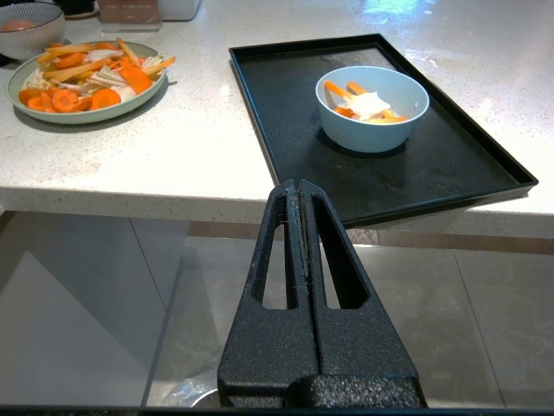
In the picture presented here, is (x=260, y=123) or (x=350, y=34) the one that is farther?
(x=350, y=34)

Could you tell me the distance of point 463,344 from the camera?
1135 mm

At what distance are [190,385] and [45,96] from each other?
23.79 inches

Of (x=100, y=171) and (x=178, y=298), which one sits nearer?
(x=100, y=171)

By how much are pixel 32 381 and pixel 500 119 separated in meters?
0.71

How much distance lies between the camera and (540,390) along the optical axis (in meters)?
1.05

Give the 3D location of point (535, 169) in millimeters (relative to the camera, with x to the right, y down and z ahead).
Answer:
(291, -43, 431)

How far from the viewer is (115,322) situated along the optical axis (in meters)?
0.72

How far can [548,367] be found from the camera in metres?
1.10

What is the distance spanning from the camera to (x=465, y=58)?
2.016ft

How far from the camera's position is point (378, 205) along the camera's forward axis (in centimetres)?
36.6

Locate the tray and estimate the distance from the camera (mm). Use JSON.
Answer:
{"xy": [293, 145], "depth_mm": 432}

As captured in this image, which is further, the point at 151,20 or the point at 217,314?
the point at 217,314

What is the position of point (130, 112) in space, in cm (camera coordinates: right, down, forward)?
(-18.9, -12.3, 47.8)

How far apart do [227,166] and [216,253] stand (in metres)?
0.94

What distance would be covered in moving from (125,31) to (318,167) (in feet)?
1.55

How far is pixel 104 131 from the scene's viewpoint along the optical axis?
0.45 metres

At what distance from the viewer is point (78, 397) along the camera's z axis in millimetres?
600
